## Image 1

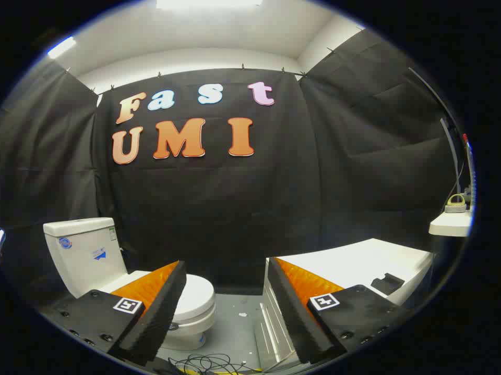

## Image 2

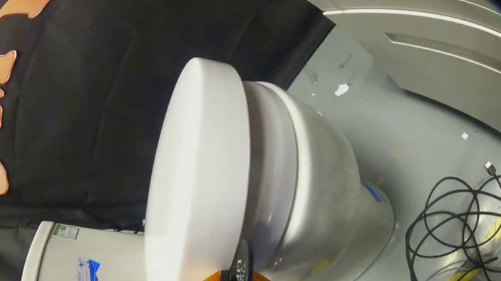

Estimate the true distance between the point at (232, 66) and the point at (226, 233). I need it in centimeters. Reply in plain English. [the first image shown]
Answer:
My estimate is 168.5 cm.
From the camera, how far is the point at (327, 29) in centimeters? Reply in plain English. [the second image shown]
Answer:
The point at (327, 29) sits about 88.9 cm away.
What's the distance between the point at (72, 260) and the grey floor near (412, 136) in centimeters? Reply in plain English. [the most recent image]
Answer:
Straight line: 83.2 cm.
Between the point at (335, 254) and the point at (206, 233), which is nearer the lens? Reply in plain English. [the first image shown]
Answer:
Should be the point at (335, 254).
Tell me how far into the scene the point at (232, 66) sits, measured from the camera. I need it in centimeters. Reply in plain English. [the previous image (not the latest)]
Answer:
Close to 121.8 cm.
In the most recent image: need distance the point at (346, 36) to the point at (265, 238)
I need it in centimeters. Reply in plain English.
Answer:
87.8 cm or so.
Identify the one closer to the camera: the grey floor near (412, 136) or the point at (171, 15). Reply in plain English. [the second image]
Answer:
The grey floor near (412, 136), it seems.
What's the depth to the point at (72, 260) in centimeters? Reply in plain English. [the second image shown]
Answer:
Its depth is about 35.0 cm.
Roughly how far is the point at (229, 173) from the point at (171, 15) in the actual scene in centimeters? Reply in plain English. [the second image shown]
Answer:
Roughly 84.3 cm in a straight line.
